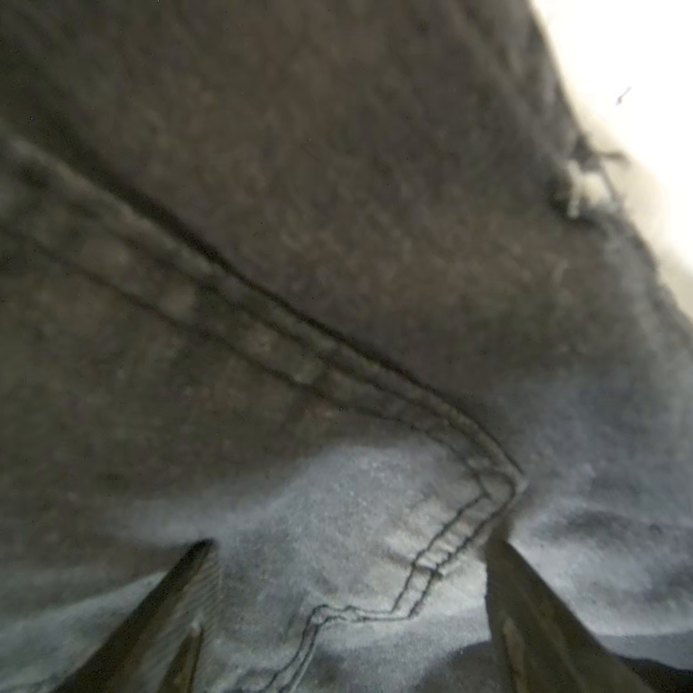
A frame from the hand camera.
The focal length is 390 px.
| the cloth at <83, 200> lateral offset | Left by 2.9 cm. |
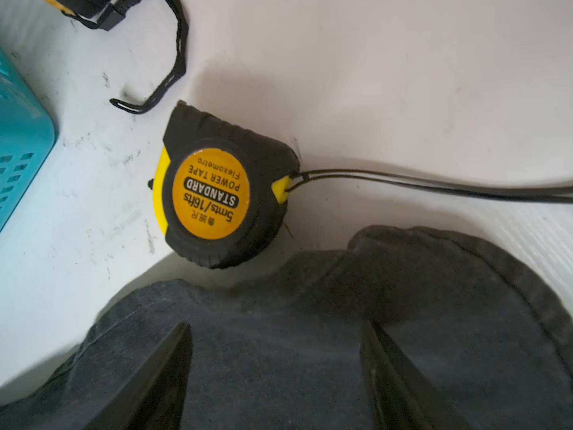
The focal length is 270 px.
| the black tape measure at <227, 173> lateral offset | Left by 1.9 cm. |
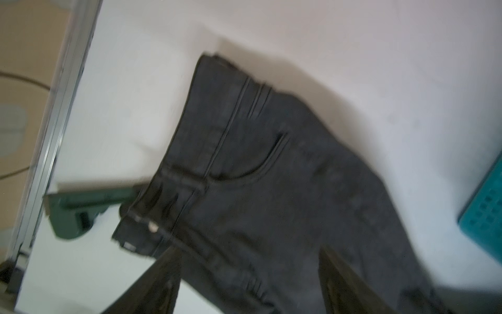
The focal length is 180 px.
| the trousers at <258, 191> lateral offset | Right by 1.2 cm. |
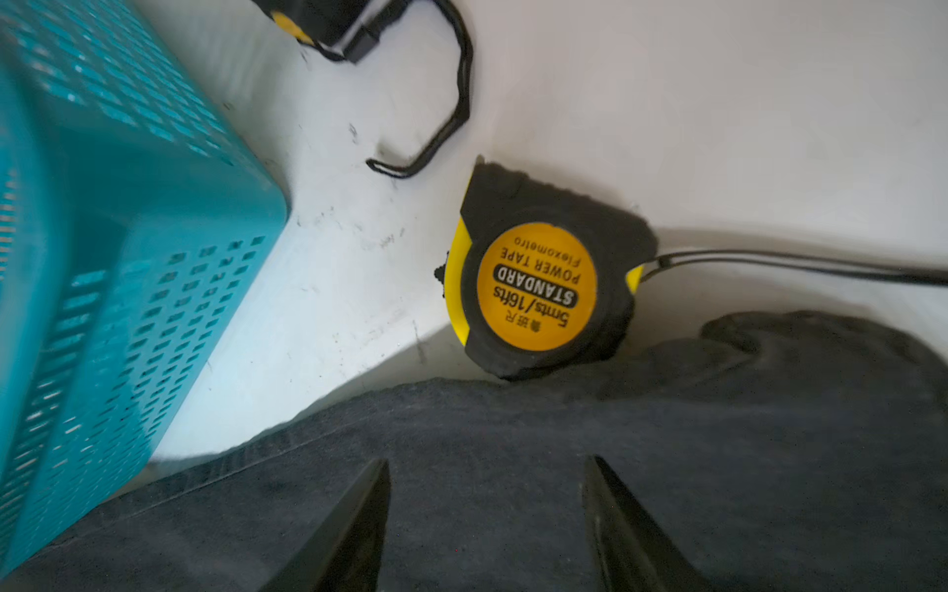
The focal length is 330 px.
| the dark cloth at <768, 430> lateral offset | Right by 10.8 cm. |
